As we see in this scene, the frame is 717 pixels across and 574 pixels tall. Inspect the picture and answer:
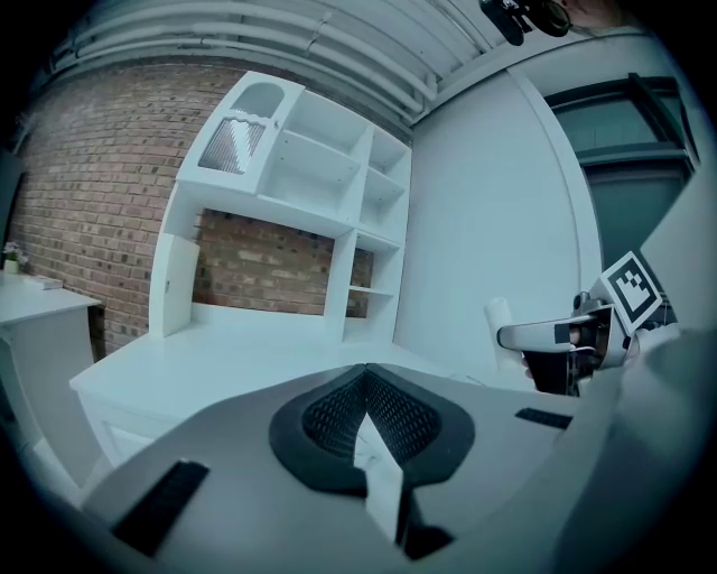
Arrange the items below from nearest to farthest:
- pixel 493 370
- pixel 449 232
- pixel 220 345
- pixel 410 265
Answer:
1. pixel 220 345
2. pixel 493 370
3. pixel 449 232
4. pixel 410 265

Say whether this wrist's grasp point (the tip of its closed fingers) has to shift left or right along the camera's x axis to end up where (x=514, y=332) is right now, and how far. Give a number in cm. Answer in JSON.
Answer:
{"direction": "right", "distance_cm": 14.0}

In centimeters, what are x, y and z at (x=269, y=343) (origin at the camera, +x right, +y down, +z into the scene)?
(-32.9, 21.4, 55.2)

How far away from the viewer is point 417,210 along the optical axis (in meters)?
1.21

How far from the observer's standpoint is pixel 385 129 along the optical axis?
1.15 metres

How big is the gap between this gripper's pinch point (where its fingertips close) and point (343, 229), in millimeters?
697

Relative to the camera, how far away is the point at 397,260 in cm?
84.4

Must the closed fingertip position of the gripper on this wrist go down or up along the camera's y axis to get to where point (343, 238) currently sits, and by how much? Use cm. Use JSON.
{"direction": "up", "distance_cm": 27.5}

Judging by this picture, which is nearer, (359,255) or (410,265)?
(359,255)

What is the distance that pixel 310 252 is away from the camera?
89.8 centimetres

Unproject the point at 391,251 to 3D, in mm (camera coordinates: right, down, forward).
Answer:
(168, -178, 890)

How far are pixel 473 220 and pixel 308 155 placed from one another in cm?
92.9

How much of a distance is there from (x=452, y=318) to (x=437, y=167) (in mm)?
1101

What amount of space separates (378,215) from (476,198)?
0.61m

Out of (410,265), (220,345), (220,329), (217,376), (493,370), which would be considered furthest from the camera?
(410,265)

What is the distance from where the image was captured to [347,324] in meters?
0.92

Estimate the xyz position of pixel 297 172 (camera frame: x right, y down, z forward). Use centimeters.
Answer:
(-33.0, -59.3, 76.2)

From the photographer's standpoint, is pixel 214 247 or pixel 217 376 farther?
pixel 214 247

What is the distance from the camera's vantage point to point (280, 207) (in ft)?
1.85

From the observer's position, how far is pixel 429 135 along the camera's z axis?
44.69 inches

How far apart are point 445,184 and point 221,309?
149.8cm

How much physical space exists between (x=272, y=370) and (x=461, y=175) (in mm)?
1392

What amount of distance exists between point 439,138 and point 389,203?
0.85 m

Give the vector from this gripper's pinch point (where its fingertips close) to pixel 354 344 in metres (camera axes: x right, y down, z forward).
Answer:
(-0.033, 0.205, 0.594)

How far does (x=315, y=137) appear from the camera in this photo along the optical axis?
2.575ft

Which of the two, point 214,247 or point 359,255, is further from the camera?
point 359,255

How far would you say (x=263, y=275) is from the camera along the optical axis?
77.6 cm
